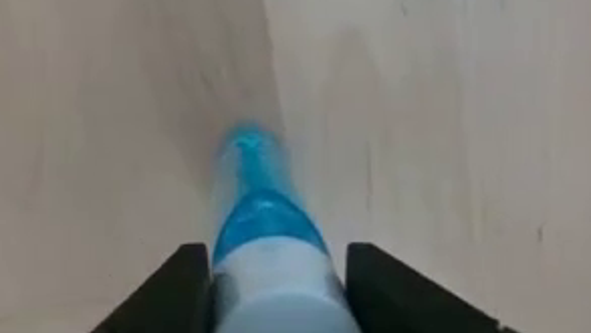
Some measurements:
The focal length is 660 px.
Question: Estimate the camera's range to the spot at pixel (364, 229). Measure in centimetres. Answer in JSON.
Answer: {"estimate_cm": 19.3}

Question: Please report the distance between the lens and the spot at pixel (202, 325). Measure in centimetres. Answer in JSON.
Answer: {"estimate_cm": 7.8}

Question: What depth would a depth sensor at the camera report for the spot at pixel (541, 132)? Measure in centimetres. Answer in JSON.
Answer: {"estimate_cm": 19.1}

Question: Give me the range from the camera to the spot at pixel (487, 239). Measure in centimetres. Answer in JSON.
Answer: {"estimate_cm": 19.8}

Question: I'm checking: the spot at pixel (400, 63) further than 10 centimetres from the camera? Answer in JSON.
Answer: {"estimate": true}

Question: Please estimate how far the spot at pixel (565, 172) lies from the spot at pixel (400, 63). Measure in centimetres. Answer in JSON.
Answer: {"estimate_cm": 5.8}

